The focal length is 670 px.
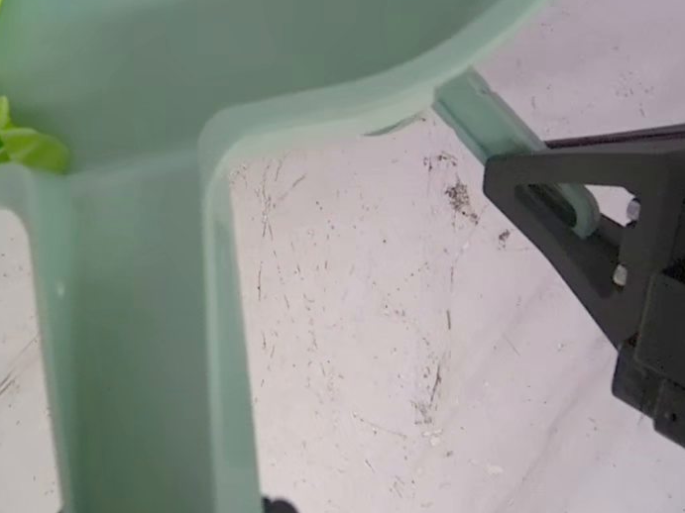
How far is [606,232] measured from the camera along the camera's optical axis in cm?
27.1

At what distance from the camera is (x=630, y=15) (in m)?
0.53

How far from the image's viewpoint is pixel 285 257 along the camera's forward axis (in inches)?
16.74

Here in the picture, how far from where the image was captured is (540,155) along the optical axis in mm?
256

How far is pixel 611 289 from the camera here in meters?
0.25

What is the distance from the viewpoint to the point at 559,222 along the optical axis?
0.27 meters

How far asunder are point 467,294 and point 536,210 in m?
0.19

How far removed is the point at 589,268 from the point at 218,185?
19.8cm

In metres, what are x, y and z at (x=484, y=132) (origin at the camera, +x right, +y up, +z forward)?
(0.052, 0.047, 0.280)

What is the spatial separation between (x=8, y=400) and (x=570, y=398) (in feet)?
1.09

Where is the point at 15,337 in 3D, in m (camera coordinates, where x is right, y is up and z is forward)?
(-0.192, -0.046, 0.370)

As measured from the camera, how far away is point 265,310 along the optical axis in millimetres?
415

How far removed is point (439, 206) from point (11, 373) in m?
0.28

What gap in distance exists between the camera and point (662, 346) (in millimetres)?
206

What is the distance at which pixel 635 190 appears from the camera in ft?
0.73

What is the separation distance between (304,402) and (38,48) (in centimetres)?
30.8

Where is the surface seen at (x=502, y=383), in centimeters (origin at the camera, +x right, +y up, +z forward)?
(8.8, -6.8, 44.7)
